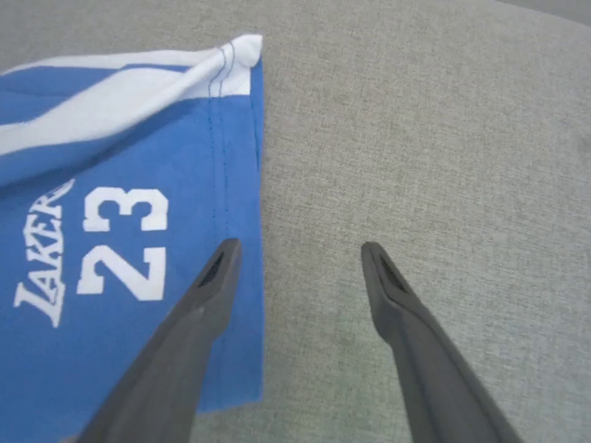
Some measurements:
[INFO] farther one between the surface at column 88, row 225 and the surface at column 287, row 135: the surface at column 287, row 135
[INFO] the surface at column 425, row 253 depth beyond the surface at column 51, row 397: 3.7 cm
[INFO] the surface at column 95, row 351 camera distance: 10.4 cm
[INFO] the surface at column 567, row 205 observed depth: 14.7 cm
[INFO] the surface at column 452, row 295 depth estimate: 13.3 cm
